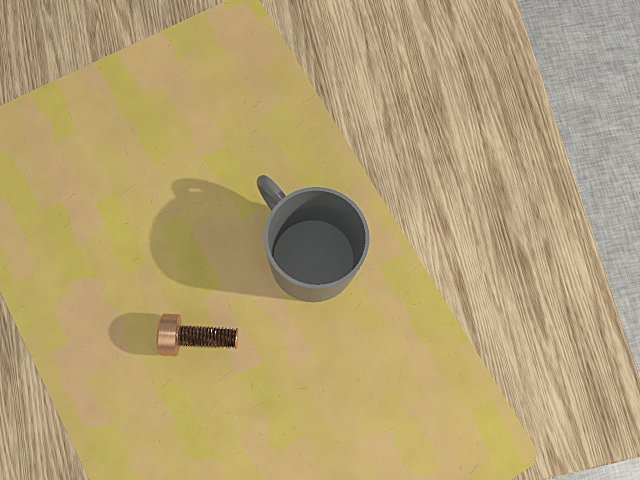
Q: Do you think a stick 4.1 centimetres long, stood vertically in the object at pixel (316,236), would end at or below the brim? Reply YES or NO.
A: YES
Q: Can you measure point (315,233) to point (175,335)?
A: approximately 16.5 centimetres
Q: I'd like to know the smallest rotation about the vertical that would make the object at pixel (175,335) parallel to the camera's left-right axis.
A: approximately 3 degrees
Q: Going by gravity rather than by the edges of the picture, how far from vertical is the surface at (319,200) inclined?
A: approximately 2 degrees
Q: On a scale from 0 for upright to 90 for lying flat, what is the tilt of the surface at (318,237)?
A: approximately 90 degrees
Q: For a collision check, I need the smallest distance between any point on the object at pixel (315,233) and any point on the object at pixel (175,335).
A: approximately 5.5 centimetres
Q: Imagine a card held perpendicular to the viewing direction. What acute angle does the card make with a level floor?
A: approximately 16 degrees
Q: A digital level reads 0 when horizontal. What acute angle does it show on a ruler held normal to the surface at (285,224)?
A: approximately 4 degrees
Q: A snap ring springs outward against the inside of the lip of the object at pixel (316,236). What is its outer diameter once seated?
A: approximately 8.4 centimetres
